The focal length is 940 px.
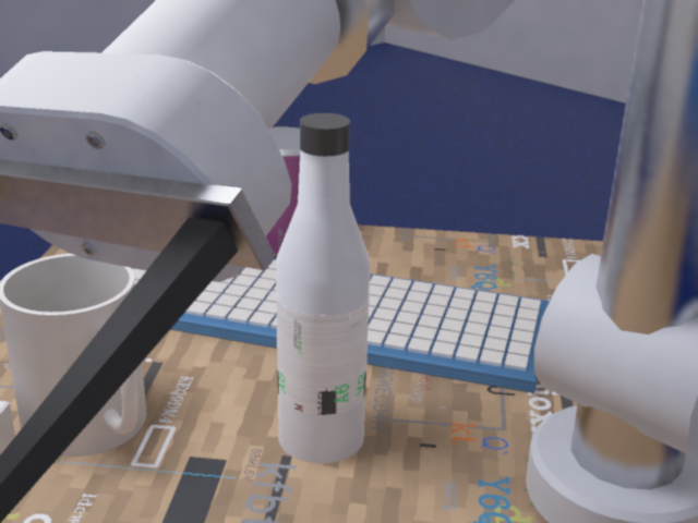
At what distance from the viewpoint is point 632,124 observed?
49.1 centimetres

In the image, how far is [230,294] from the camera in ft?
2.65

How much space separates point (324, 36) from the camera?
29.6 centimetres

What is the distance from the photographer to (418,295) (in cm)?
81.3

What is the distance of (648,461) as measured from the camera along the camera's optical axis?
1.821 feet

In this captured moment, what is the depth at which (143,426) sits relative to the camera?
26.22 inches

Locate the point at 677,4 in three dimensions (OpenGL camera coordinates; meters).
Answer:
(0.157, 0.123, -0.449)

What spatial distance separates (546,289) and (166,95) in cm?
67.8

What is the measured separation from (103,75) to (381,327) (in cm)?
53.9

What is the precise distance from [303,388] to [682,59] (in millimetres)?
304

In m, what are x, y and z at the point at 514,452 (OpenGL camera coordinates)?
(0.114, -0.132, -0.649)

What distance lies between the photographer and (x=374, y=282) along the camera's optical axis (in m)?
0.83

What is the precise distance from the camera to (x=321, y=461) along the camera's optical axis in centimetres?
63.3

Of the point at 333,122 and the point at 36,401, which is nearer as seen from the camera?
the point at 333,122

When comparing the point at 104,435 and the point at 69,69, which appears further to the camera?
the point at 104,435

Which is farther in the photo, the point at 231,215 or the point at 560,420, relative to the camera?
the point at 560,420

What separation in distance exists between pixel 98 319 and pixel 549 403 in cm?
33.3
